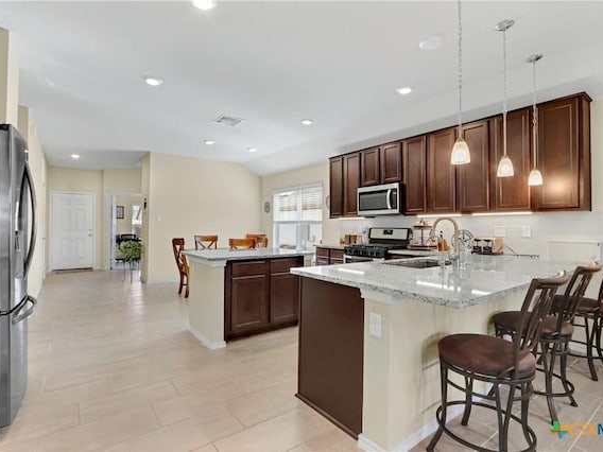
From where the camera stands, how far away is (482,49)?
9.09ft

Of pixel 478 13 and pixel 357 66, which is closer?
pixel 478 13

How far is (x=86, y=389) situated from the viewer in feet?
7.83

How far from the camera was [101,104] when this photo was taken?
435cm

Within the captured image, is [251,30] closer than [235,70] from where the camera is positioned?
Yes

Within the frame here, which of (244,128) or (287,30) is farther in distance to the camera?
(244,128)

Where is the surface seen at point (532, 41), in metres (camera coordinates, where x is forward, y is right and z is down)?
(2.66, 1.87, -1.49)

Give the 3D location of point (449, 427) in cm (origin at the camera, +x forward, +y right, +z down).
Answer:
(196, 89, 120)

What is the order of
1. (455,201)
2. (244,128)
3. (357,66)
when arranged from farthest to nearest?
(244,128) → (455,201) → (357,66)

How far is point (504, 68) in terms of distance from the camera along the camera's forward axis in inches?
120

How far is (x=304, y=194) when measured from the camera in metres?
6.99

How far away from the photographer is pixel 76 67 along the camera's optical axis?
10.9 ft

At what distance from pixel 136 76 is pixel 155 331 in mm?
2790

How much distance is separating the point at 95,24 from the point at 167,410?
2.92 metres

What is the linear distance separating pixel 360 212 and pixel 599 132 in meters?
2.84

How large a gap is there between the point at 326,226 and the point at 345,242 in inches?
28.5

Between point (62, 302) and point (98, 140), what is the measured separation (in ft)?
9.54

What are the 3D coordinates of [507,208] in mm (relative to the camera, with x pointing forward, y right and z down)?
(3489, 2198, -188)

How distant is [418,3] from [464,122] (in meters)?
1.98

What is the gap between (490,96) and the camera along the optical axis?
134 inches

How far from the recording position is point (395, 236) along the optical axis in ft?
15.8

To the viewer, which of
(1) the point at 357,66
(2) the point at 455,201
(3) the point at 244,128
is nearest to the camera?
(1) the point at 357,66

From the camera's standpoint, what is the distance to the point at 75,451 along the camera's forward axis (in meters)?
1.73
